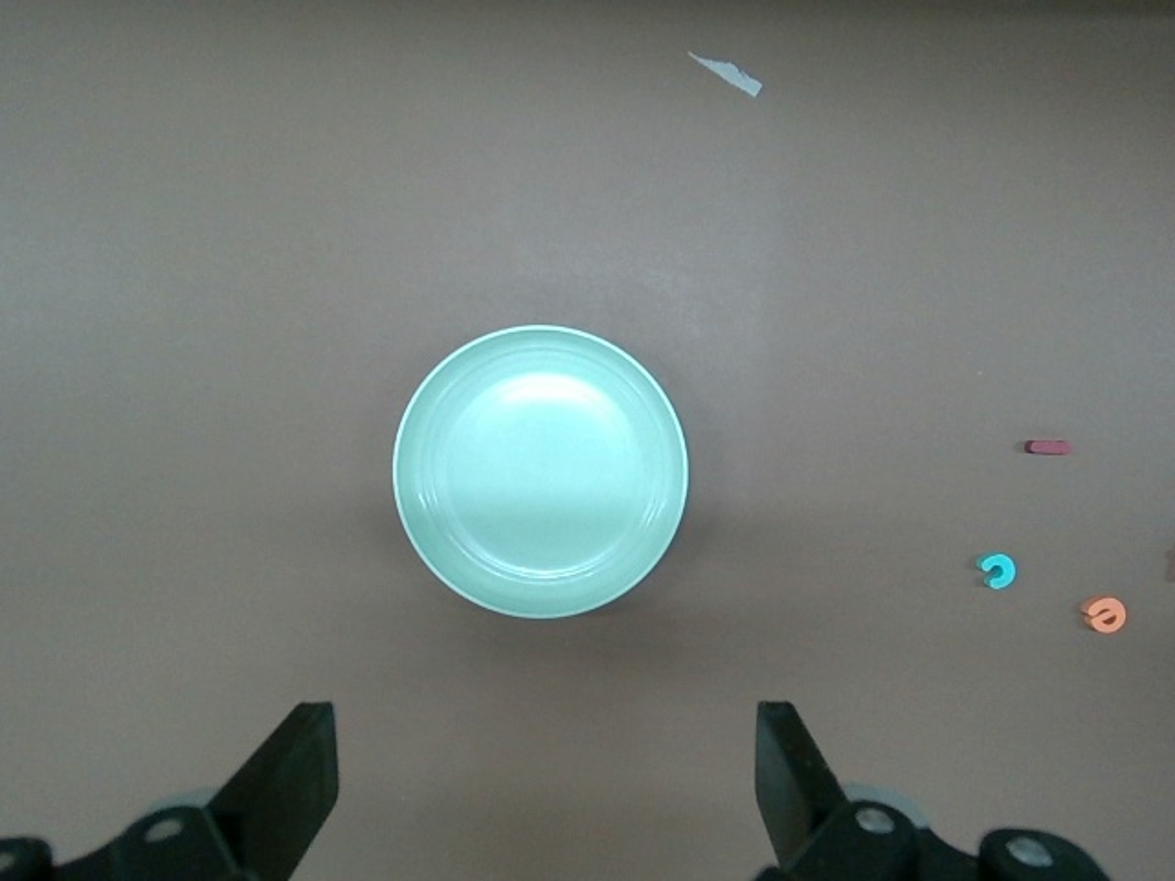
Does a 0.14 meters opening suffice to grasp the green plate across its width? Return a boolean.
false
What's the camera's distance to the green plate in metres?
Measured from the camera, the green plate is 0.50 meters away.
